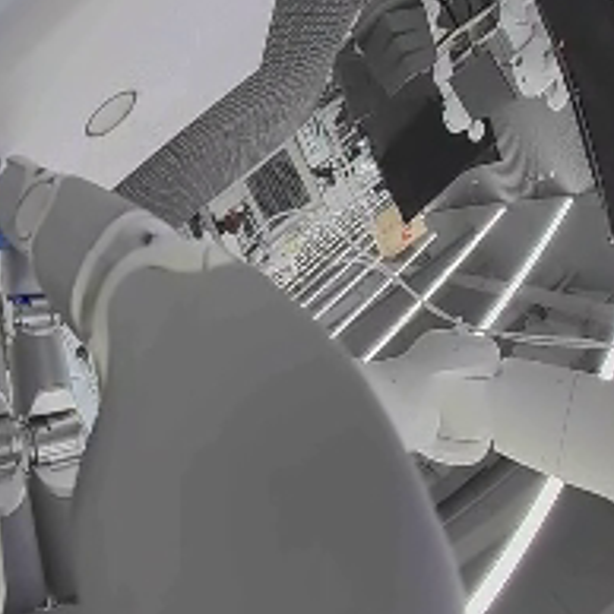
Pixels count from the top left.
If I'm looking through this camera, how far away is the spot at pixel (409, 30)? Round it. 1.81 meters
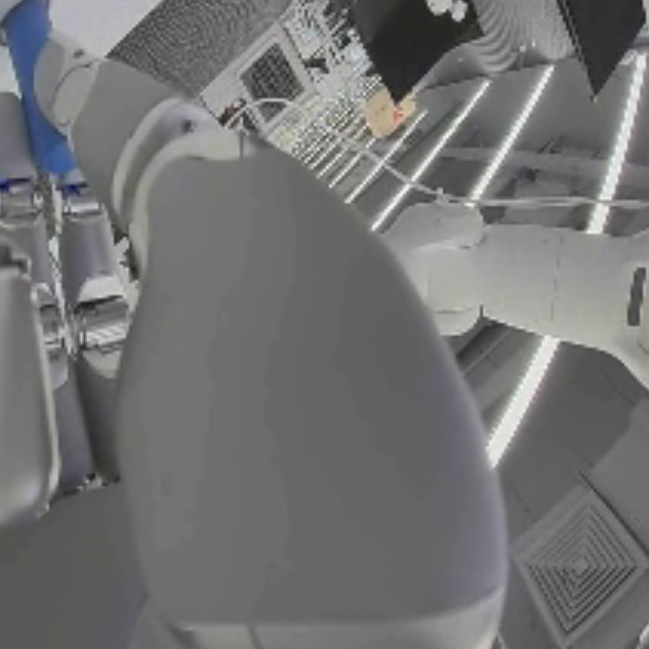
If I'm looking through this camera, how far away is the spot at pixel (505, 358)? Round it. 3.64 meters
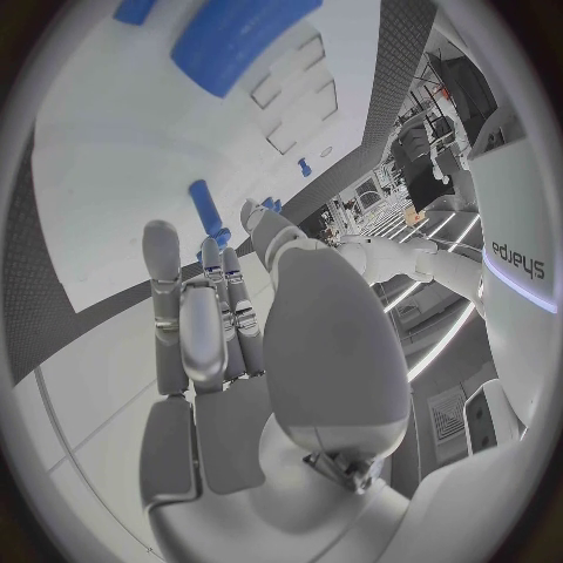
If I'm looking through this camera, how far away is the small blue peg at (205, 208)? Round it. 0.12 meters
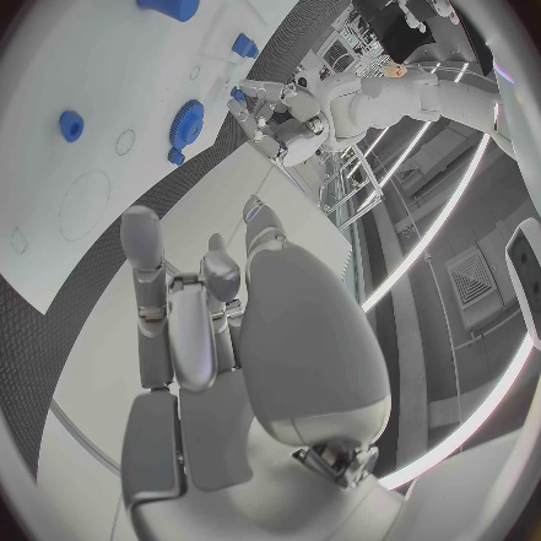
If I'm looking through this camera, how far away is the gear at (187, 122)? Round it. 0.17 meters
